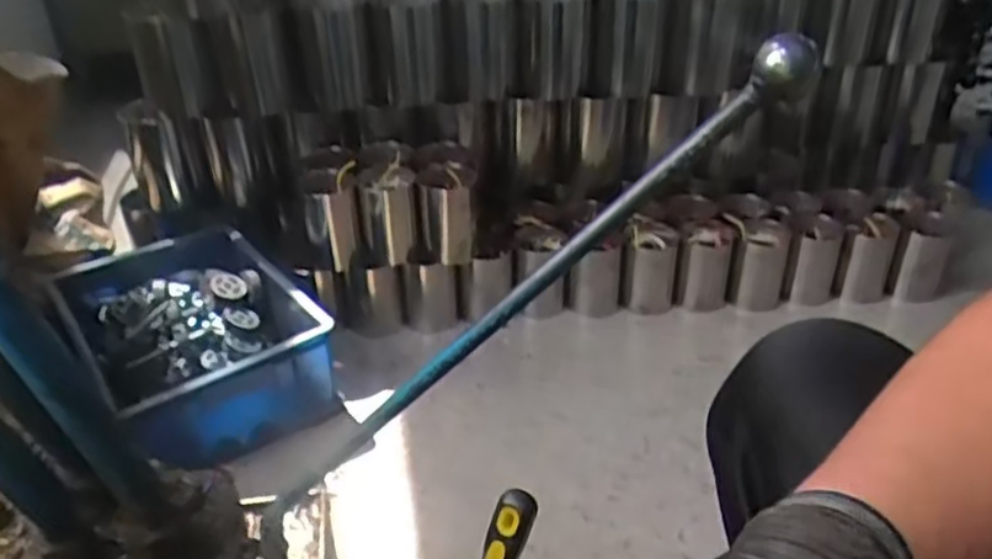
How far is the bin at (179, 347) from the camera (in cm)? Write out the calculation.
Edge pixels: (115, 414), (334, 319)
Physical size ≈ 35.2 cm
Size in pixels = √((334 - 115)² + (414 - 319)²) = 239 px
Focal length ≈ 810 px
Depth = focal length · physical size / size in pixels = 810 · 35.2 / 239 = 119.3 cm
